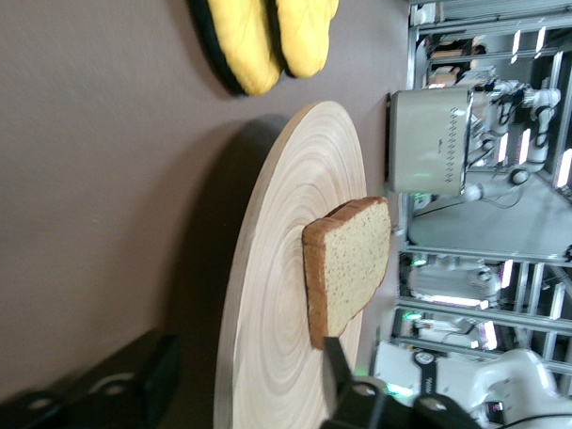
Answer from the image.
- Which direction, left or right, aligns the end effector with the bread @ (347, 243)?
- My answer: right.
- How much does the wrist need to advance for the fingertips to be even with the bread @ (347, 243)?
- Estimated 151 millimeters.
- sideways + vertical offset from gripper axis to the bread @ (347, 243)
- You'd move 73 millimeters right and 25 millimeters up.
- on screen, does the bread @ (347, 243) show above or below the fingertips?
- The bread @ (347, 243) appears above the fingertips in the image.
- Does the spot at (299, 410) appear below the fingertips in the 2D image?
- Yes.
